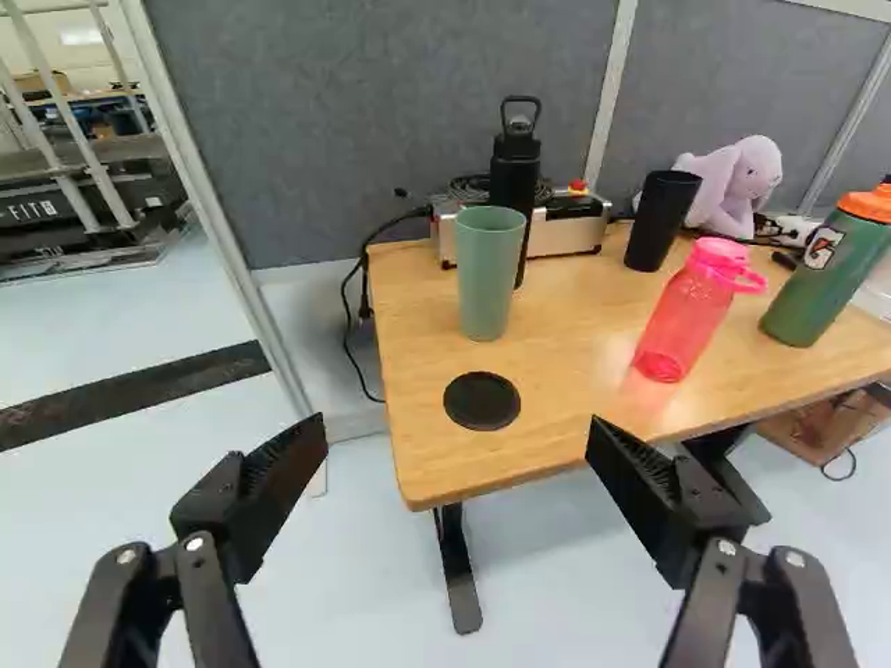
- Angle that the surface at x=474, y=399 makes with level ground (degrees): 1
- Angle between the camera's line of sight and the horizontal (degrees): 38
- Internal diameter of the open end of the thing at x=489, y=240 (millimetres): 87
